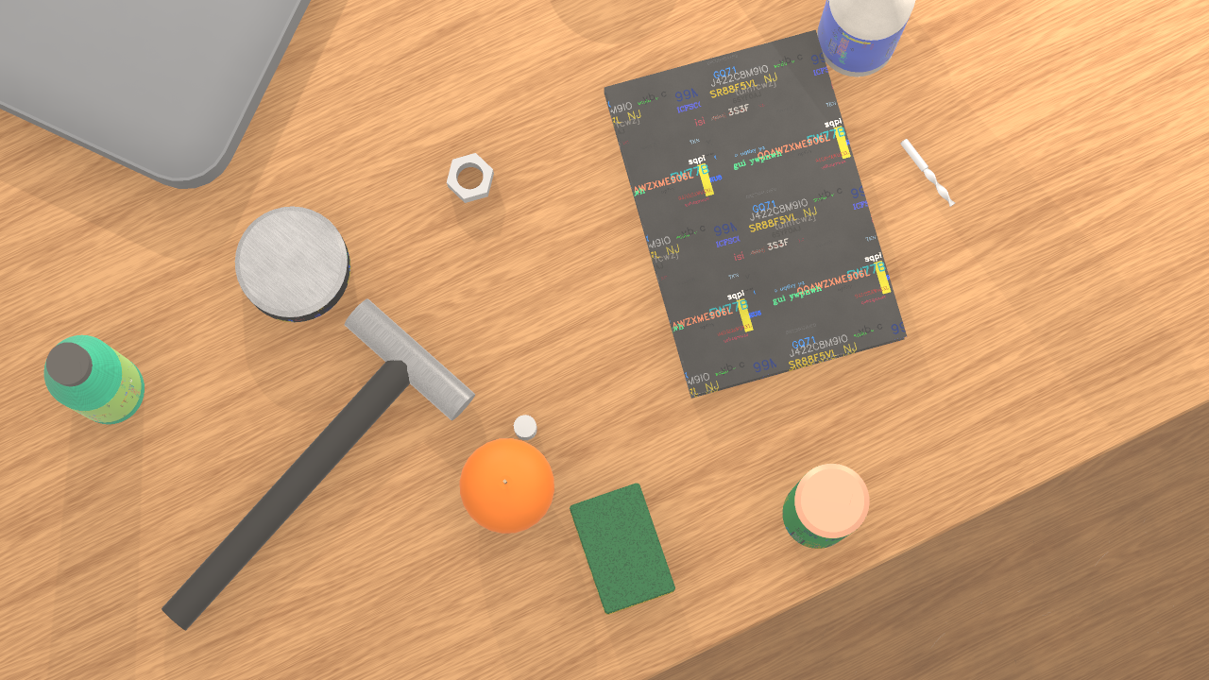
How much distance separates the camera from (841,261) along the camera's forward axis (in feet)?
6.385

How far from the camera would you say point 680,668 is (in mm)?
2634

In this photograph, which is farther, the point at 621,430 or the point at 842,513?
the point at 621,430

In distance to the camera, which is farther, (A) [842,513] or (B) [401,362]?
(B) [401,362]

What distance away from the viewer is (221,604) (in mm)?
1927

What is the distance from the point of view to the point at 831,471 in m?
1.806

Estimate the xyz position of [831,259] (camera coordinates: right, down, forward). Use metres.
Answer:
(0.173, -0.062, 1.946)

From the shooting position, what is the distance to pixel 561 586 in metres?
1.929

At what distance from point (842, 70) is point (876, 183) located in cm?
9.2

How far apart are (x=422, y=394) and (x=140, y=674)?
299 mm

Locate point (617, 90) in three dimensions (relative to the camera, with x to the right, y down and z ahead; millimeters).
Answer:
(10, -192, 1965)

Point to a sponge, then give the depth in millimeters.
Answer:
[622, 549], 1906 millimeters

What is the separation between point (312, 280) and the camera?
75.81 inches

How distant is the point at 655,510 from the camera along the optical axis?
1936 mm

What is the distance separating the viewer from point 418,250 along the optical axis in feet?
6.445

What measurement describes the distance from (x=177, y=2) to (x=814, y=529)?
2.135ft

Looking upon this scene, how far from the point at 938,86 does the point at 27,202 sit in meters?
0.710

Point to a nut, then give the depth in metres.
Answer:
(467, 163), 1.960 metres
